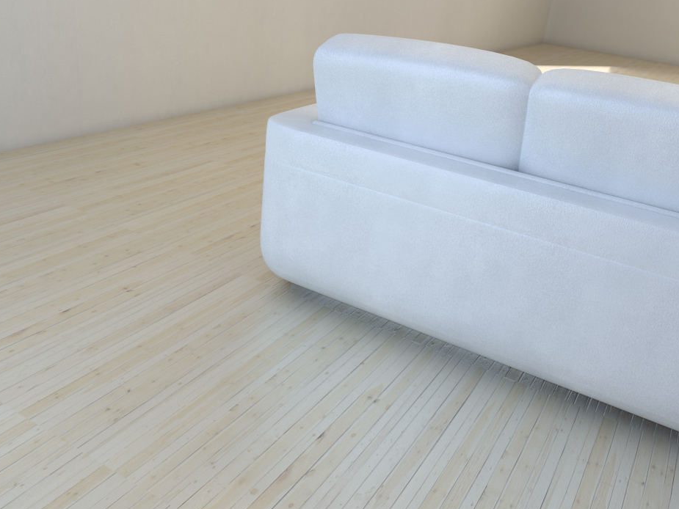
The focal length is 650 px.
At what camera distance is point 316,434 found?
1568 mm

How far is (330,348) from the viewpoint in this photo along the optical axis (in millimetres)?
1911

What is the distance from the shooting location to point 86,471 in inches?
54.9

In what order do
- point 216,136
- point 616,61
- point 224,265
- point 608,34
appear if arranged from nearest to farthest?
point 224,265
point 216,136
point 616,61
point 608,34

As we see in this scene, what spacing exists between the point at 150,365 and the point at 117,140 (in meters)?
2.10

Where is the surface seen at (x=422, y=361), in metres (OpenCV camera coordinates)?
(0.24, 0.31, 1.90)

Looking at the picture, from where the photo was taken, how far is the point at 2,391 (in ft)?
5.24

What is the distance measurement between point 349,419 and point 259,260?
906mm

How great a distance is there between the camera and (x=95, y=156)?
3.24m

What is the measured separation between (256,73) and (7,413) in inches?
139

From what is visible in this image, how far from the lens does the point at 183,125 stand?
155 inches

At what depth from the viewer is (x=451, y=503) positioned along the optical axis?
1412 millimetres

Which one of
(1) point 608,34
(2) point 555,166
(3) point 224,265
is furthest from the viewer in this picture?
(1) point 608,34

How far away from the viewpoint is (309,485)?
142 cm

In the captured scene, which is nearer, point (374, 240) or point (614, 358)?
point (614, 358)

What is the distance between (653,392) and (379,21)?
16.6 feet

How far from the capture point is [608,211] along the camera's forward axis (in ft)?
5.03

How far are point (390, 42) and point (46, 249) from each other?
1.38 meters

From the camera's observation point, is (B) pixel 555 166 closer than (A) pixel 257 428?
No

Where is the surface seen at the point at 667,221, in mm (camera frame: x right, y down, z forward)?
(765, -76, 1502)

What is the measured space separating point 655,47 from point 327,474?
11007 mm

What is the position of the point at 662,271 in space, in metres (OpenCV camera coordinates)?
(0.75, 0.04, 1.50)

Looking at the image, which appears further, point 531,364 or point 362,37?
point 362,37
